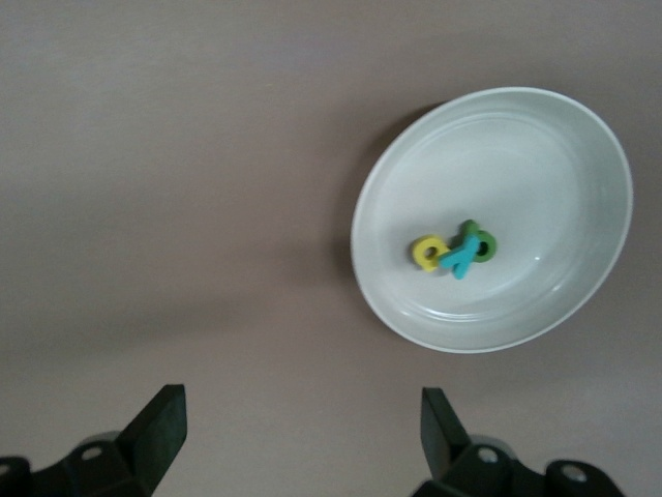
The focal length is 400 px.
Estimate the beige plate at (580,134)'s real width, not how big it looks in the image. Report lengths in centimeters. 19.8 cm
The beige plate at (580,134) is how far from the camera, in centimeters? 26.5 cm
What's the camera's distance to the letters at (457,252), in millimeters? 291 mm
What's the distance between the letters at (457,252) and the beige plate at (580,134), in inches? 4.4 in
